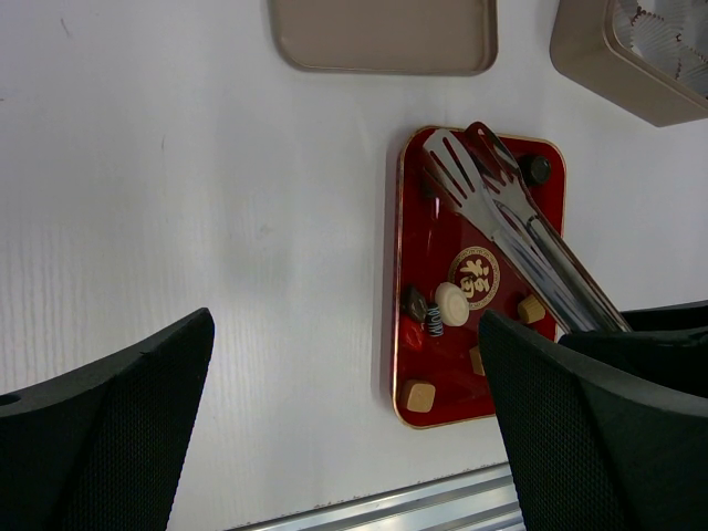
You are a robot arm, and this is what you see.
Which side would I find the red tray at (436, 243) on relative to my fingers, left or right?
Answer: right
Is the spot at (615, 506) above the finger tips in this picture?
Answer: no
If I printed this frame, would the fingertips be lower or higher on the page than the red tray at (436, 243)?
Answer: lower
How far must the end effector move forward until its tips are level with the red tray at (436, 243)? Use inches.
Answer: 6.4 in
